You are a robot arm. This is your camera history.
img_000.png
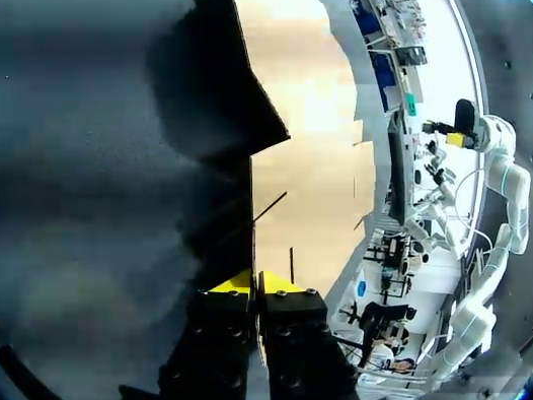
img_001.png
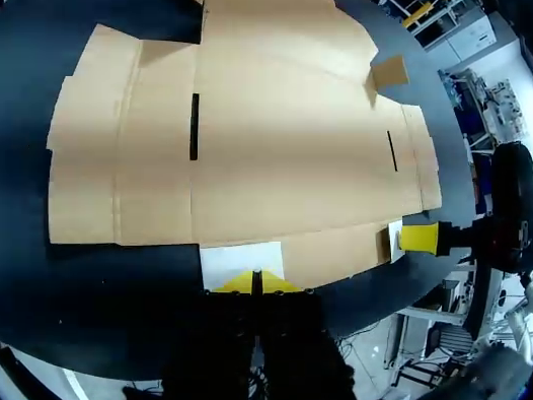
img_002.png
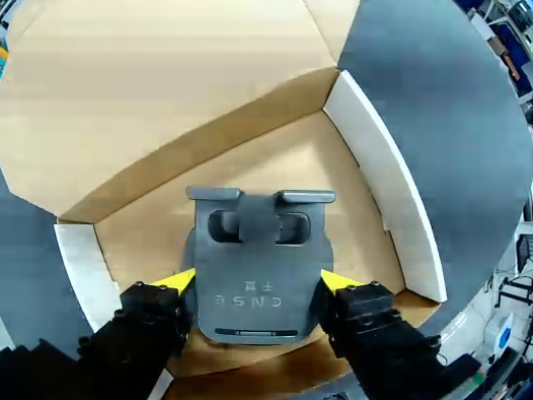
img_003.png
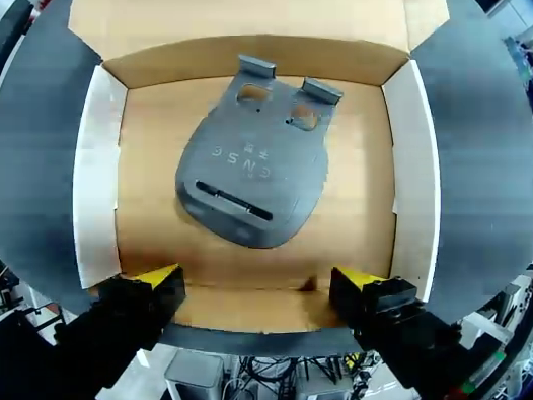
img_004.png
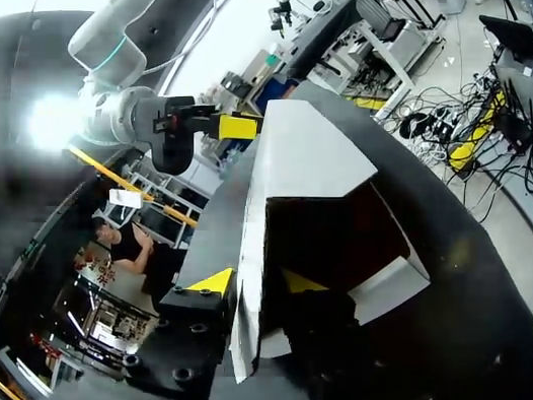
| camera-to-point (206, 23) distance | 323.2 cm |
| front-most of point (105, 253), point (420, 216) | Point (420, 216) |
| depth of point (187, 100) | 26.4 cm |
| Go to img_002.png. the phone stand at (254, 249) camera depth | 9.4 cm |
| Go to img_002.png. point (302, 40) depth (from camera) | 8.0 cm |
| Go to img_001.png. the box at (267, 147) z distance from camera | 13.2 cm |
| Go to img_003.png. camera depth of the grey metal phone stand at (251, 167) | 10.2 cm |
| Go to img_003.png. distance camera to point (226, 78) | 11.7 cm |
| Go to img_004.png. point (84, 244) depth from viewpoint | 249.7 cm |
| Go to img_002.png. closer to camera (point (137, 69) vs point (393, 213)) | Point (137, 69) |
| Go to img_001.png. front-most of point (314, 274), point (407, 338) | Point (314, 274) |
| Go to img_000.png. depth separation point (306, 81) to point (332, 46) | 6.8 cm |
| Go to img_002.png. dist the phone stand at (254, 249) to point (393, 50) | 20.3 cm |
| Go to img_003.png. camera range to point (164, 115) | 11.8 cm |
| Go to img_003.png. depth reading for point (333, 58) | 9.7 cm |
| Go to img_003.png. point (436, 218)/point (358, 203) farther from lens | Point (358, 203) |
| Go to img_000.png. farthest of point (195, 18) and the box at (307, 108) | The box at (307, 108) |
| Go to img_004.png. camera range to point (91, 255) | 247.9 cm |
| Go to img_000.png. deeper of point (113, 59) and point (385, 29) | Point (385, 29) |
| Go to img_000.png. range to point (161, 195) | 10.6 cm |
